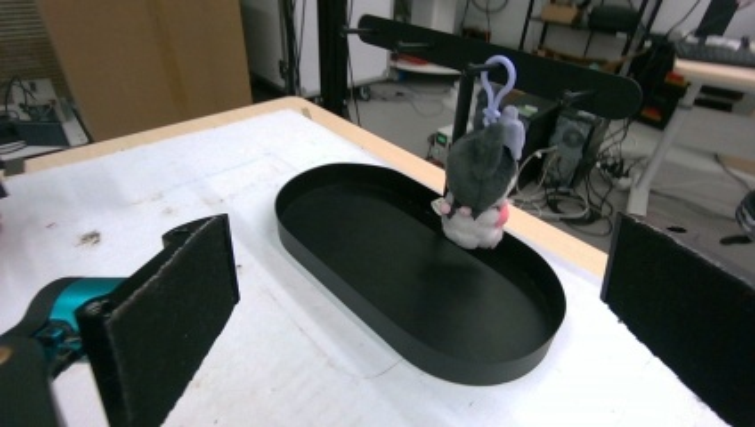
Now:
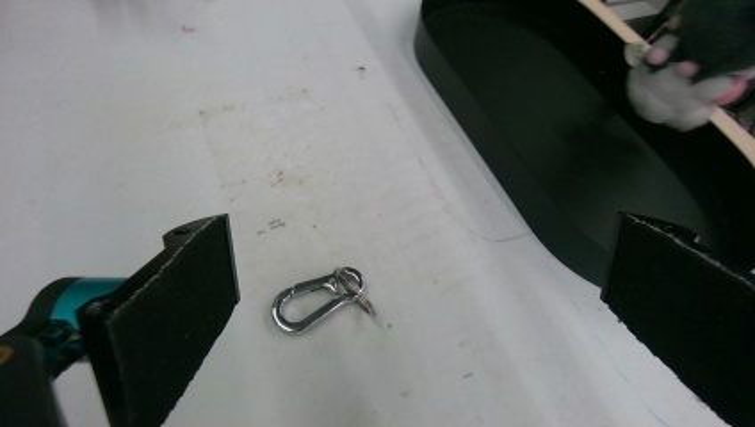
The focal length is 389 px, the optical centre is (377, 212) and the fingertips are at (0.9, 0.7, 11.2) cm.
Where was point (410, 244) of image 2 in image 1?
[304, 406]
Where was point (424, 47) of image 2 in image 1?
[285, 236]
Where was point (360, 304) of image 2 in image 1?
out of view
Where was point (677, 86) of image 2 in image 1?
[468, 222]
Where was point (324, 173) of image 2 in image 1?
[219, 368]
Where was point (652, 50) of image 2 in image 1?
[442, 204]
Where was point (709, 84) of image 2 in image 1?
[485, 215]
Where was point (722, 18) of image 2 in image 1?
[461, 180]
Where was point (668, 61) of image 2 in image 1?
[453, 209]
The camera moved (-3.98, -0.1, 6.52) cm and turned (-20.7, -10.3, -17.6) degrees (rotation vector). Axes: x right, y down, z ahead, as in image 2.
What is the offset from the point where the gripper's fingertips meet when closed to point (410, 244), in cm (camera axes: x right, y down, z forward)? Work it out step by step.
Same point in image 1: (304, 406)
Lens distortion: small
Without the rotation = (304, 406) rotated by (20.7, 10.3, 17.6) degrees = (349, 234)
Parallax in x = 349 - 410 = -61 px
Pixels from centre = 349 - 377 = -28 px
Depth = (focal length × move right - pixels from centre × move ahead) / parallax = (389 × (-3.98) - (-28) × 6.52) / (-61) = (-1548.22 - (-182.56)) / (-61) = -1365.66 / (-61) = 22.4 cm
Right of the camera = (x - centre x) × depth / focal length = (410 - 377) × 22.4 / 389 = 1.9 cm
Down from the camera = (y - centre y) × depth / focal length = (244 - 212) × 22.4 / 389 = 1.8 cm
From the fingertips = (right, down, depth) - fingertips = (1.9, 1.8, 22.4) - (0.9, 0.7, 11.2) = (1.0, 1.1, 11.2) cm
Between the fingers? no
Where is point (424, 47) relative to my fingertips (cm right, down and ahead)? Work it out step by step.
Same point in image 1: (285, 236)
Lens distortion: small
Without the rotation = (285, 236) rotated by (20.7, 10.3, 17.6) degrees = (372, 75)
Parallax in x = 372 - 424 = -52 px
Pixels from centre = 372 - 377 = -5 px
Depth = (focal length × move right - pixels from centre × move ahead) / parallax = (389 × (-3.98) - (-5) × 6.52) / (-52) = (-1548.22 - (-32.6)) / (-52) = -1515.62 / (-52) = 29.1 cm
Right of the camera = (x - centre x) × depth / focal length = (424 - 377) × 29.1 / 389 = 3.5 cm
Down from the camera = (y - centre y) × depth / focal length = (47 - 212) × 29.1 / 389 = -12.3 cm
From the fingertips = (right, down, depth) - fingertips = (3.5, -12.3, 29.1) - (0.9, 0.7, 11.2) = (2.6, -13.0, 17.9) cm
Between the fingers? no
